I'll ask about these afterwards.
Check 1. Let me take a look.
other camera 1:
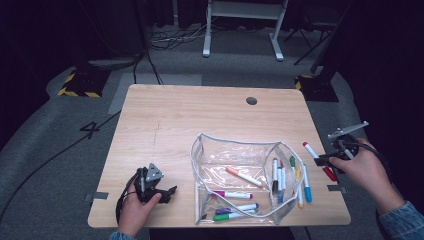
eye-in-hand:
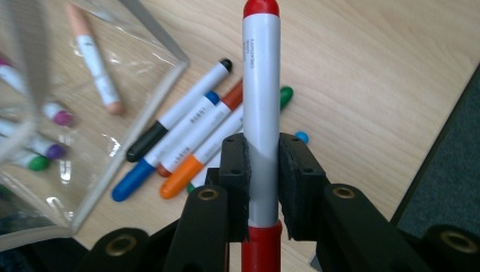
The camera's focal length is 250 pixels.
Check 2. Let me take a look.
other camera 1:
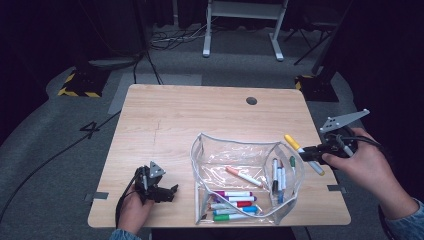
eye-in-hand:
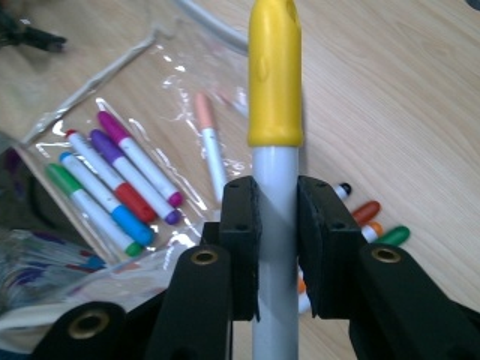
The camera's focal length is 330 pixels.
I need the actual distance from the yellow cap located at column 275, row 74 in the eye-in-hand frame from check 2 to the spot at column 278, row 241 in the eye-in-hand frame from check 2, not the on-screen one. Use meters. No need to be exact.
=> About 0.05 m.
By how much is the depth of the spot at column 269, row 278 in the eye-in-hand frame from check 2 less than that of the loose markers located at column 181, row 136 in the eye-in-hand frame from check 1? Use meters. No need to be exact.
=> 0.14 m.
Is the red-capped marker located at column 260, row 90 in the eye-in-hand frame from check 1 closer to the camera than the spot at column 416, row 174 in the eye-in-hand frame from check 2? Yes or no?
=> Yes.
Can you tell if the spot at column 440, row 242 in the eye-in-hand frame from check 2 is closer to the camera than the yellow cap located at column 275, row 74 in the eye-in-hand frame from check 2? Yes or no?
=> No.
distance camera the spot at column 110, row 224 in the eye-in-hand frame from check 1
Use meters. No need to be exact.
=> About 0.23 m.
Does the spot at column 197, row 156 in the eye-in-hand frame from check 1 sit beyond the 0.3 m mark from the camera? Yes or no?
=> No.
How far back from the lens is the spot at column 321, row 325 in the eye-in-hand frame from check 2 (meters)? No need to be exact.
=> About 0.29 m.
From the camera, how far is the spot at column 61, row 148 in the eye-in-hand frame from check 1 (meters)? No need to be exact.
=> About 0.24 m.
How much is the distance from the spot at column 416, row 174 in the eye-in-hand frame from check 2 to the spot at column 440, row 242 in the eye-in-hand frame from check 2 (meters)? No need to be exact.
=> About 0.07 m.
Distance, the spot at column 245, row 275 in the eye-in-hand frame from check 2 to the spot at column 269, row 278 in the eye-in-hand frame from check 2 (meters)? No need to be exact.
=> About 0.02 m.
